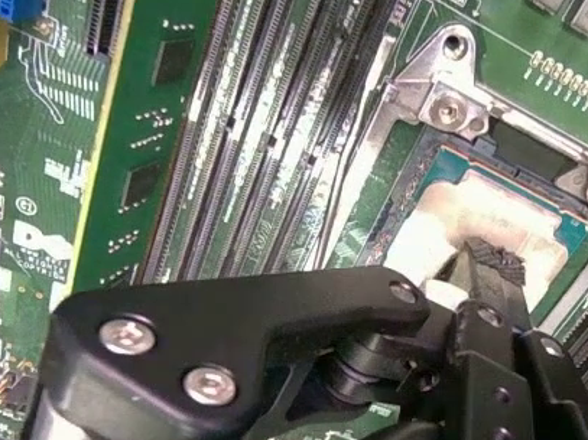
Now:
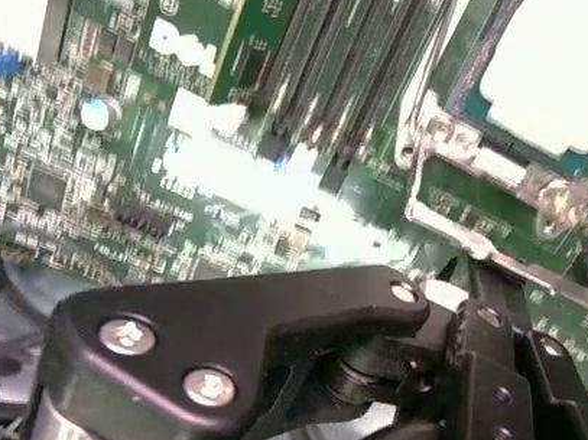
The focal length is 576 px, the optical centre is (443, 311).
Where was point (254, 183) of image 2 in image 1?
hidden
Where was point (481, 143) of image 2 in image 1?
hidden
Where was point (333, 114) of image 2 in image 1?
hidden
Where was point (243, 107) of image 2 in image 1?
hidden
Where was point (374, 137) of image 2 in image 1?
hidden
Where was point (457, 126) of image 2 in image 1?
hidden
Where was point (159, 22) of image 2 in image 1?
[19, 223]
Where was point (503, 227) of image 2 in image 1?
hidden
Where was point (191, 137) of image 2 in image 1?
hidden
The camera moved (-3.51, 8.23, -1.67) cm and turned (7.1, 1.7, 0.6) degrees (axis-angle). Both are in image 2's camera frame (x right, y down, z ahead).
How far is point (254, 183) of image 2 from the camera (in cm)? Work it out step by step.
Same point in image 1: hidden, so can't triangulate
Depth by eye ~ 19.3 cm
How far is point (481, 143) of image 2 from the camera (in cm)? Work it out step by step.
Same point in image 1: hidden, so can't triangulate
Depth by eye ~ 18.4 cm
